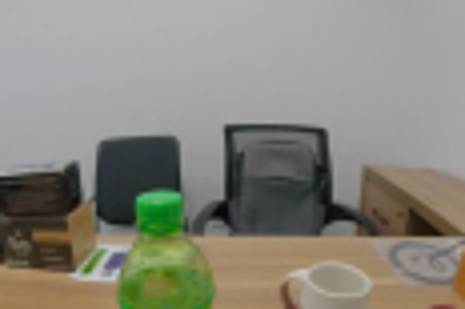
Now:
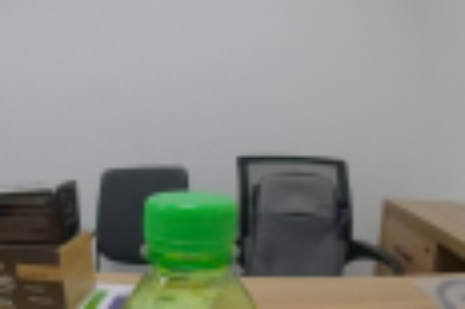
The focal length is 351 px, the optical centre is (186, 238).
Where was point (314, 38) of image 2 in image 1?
[299, 12]
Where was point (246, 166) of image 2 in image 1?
[232, 134]
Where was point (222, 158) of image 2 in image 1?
[212, 126]
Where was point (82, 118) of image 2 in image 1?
[78, 92]
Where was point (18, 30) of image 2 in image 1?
[13, 11]
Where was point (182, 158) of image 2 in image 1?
[173, 128]
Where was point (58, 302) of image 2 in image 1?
[67, 260]
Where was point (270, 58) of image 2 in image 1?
[256, 31]
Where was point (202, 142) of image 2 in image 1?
[192, 111]
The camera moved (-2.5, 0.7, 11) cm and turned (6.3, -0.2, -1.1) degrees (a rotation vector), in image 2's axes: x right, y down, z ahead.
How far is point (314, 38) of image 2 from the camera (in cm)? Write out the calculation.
Match in image 1: (299, 12)
Lens distortion: too large to triangulate
Depth by eye ≈ 131.9 cm
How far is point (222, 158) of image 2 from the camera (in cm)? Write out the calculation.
Match in image 1: (212, 126)
Lens distortion: too large to triangulate
Depth by eye ≈ 152.4 cm
